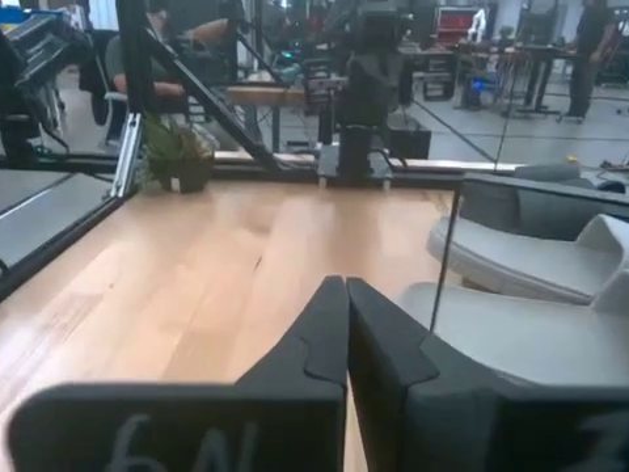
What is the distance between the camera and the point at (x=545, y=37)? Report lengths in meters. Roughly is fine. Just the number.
4.69
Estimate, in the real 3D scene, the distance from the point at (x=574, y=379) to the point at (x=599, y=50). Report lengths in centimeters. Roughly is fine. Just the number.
552
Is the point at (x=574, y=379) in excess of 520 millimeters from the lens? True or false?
false
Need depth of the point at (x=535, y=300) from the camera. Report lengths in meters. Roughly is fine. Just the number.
0.31
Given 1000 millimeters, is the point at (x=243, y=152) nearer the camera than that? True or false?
true
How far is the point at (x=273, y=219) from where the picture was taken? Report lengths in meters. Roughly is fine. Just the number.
0.60
